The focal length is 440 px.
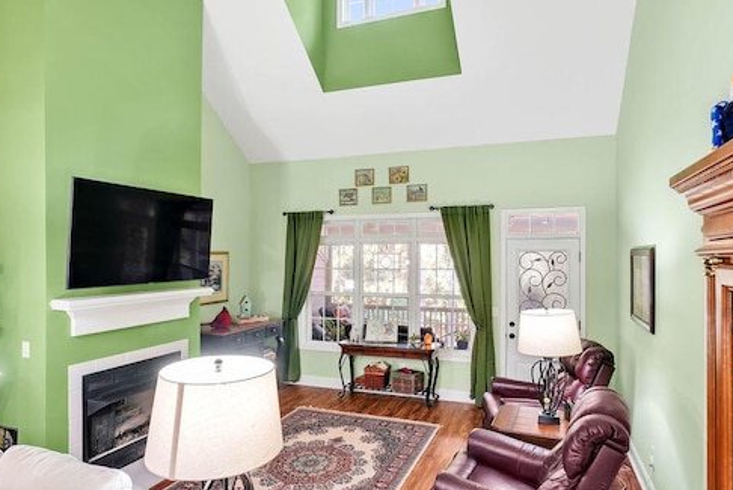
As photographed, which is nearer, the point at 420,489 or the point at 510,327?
the point at 420,489

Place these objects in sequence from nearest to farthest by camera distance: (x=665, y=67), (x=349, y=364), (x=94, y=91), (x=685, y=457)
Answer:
(x=685, y=457), (x=665, y=67), (x=94, y=91), (x=349, y=364)

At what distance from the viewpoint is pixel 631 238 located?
12.6 feet

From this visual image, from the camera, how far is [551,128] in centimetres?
488

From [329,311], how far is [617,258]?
11.7 ft

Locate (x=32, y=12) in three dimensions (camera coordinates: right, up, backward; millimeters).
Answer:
(-2152, 1492, -3070)

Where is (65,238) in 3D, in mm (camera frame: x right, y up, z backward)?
(-2018, 30, -3089)

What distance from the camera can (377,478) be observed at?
3363 mm

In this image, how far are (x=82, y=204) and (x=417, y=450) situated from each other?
3.25 metres

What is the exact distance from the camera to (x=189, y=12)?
4.16m

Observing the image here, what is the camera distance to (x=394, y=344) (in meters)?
5.41

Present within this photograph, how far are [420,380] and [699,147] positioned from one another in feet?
12.9

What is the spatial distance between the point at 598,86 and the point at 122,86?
4.24m

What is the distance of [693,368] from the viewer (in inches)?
85.1

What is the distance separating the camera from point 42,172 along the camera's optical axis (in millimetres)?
2979

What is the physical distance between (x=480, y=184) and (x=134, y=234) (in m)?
3.66

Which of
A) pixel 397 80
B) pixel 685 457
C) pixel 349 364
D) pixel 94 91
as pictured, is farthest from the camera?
pixel 349 364

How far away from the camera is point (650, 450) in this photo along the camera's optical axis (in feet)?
9.82

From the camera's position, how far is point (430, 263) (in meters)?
5.49

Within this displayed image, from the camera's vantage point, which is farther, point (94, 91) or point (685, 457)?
point (94, 91)

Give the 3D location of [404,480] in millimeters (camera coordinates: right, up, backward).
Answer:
(308, -1858, -3349)

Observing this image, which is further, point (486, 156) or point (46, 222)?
point (486, 156)

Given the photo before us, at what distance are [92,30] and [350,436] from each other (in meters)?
3.90
